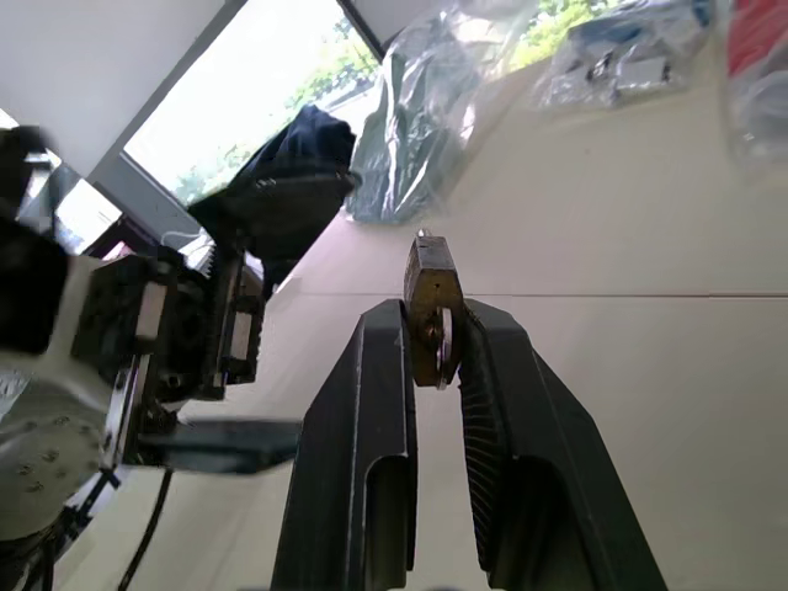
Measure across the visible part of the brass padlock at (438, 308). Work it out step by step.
Physical span ≈ 1.1 cm
Edges: (406, 313), (464, 305)
Apparent span = √((464 − 406)² + (313 − 305)²) = 59 px
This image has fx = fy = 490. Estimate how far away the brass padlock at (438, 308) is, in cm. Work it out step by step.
Depth = focal length × physical span ÷ apparent span = 490 × 1.1 ÷ 59 = 9.1 cm
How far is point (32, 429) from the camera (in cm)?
18.9
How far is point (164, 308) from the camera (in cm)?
15.9
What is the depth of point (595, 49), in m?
0.400
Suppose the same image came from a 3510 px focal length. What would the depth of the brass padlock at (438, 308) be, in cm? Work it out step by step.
Depth = focal length × physical span ÷ apparent span = 3510 × 1.1 ÷ 59 = 65.4 cm
